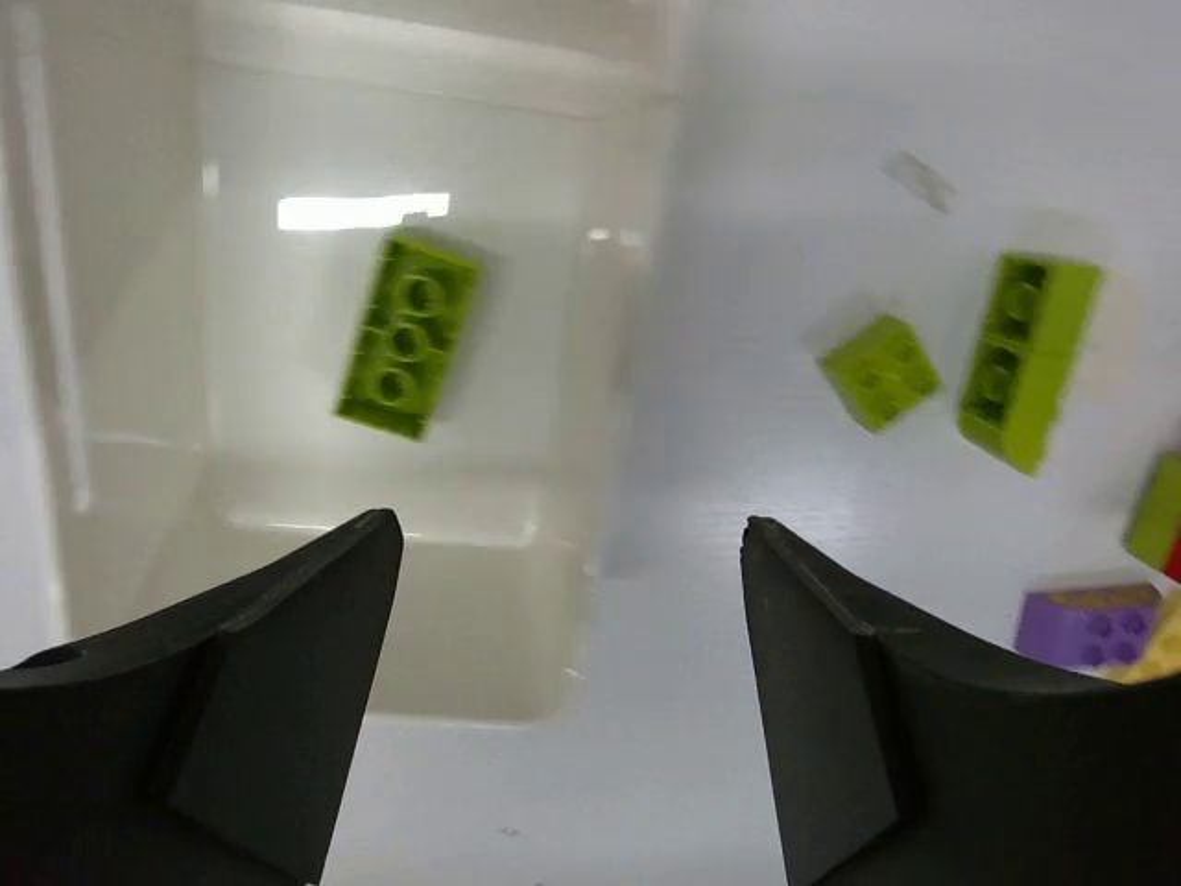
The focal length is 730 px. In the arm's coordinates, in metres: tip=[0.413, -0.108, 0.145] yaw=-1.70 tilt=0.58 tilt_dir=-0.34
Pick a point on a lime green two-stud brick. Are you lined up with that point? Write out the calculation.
Lime green two-stud brick: at (425, 290)
Where the gripper would land: (530, 387)
Error right in the image ≈ -0.034 m
Error up in the image ≈ 0.038 m
Image right, in the arm's axes = (cos(yaw), sin(yaw)) = (cos(-1.70), sin(-1.70)) = (-0.129, -0.992)
Image up, in the arm's axes = (-sin(yaw), cos(yaw)) = (0.992, -0.129)
Move = error right × image right + error up × image up = -0.034 × (-0.129, -0.992) + 0.038 × (0.992, -0.129) = (0.042, 0.029) m
Target = tip + move = (0.413, -0.108) + (0.042, 0.029) = (0.455, -0.079) m
Distance to move = √(0.042² + 0.029²) = 0.051 m
Lined up (within 0.02 m)? 0.051 ≥ 0.02, so no
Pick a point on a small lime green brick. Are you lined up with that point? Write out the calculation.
Small lime green brick: at (882, 373)
Where the gripper would land: (530, 387)
Error right in the image ≈ 0.129 m
Error up in the image ≈ 0.007 m
Image right, in the arm's axes = (cos(yaw), sin(yaw)) = (cos(-1.70), sin(-1.70)) = (-0.129, -0.992)
Image up, in the arm's axes = (-sin(yaw), cos(yaw)) = (0.992, -0.129)
Move = error right × image right + error up × image up = 0.129 × (-0.129, -0.992) + 0.007 × (0.992, -0.129) = (-0.010, -0.129) m
Target = tip + move = (0.413, -0.108) + (-0.010, -0.129) = (0.403, -0.237) m
Distance to move = √((-0.010)² + (-0.129)²) = 0.129 m
Lined up (within 0.02 m)? 0.129 ≥ 0.02, so no
